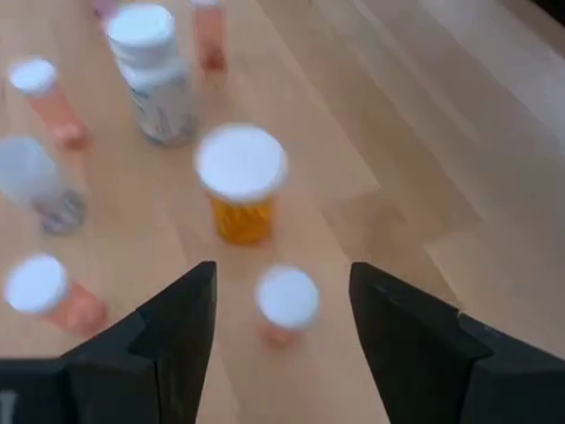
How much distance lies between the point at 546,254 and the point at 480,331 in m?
0.226

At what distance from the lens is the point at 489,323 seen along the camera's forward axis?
0.230 m

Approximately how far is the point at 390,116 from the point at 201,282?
0.255 metres

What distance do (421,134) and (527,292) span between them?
12.6 centimetres

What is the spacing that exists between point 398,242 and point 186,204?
0.140 m

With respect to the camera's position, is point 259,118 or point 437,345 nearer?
point 437,345

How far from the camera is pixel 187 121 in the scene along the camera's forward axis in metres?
0.268

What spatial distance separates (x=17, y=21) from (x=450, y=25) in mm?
400

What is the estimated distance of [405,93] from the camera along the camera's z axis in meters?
0.316

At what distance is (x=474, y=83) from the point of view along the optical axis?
1.071 ft

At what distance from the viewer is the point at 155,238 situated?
23.9cm

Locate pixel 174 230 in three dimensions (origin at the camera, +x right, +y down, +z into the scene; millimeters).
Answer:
(-70, 12, 243)

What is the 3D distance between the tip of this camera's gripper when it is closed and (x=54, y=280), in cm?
11.4

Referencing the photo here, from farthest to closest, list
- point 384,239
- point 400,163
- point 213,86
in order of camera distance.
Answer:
point 213,86
point 400,163
point 384,239

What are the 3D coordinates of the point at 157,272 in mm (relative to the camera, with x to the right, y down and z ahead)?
(-77, 37, 228)

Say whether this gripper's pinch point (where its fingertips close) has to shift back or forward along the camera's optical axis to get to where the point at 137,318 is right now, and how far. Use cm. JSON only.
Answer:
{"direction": "back", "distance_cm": 4.2}

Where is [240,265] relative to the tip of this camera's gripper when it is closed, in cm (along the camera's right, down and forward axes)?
(-2.6, 1.4, 12.5)

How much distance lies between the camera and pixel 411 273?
0.791 ft

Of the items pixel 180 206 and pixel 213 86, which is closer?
pixel 180 206

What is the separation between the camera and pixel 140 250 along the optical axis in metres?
0.234

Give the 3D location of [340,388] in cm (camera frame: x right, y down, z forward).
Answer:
(3.0, 9.3, 20.6)

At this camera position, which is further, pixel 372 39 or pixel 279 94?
pixel 372 39

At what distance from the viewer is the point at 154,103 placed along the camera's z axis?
0.238 metres

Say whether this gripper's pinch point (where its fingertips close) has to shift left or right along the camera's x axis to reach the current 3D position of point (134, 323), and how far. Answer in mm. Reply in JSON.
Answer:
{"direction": "left", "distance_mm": 26}

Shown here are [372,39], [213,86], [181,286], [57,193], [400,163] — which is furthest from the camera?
[372,39]

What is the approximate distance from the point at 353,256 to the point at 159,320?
0.189 meters

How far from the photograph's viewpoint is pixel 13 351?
0.651ft
